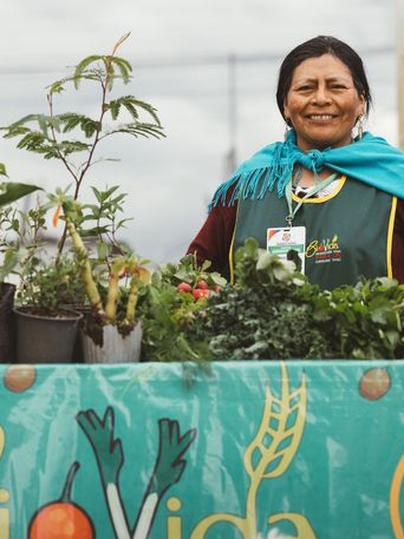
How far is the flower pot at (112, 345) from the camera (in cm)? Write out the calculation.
Edge pixels: (81, 346), (142, 341)
Physical size ≈ 13.2 cm
Apparent size = √((142 - 81)² + (346 - 341)²) = 61 px
Focal length ≈ 890 px
Distance from the camera = focal length · physical size / apparent size = 890 · 13.2 / 61 = 192.6 cm
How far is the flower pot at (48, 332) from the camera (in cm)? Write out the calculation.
Edge pixels: (15, 335), (79, 335)
Physical size ≈ 13.8 cm
Apparent size = 79 - 15 = 64 px
Distance from the camera = focal length · physical size / apparent size = 890 · 13.8 / 64 = 191.9 cm
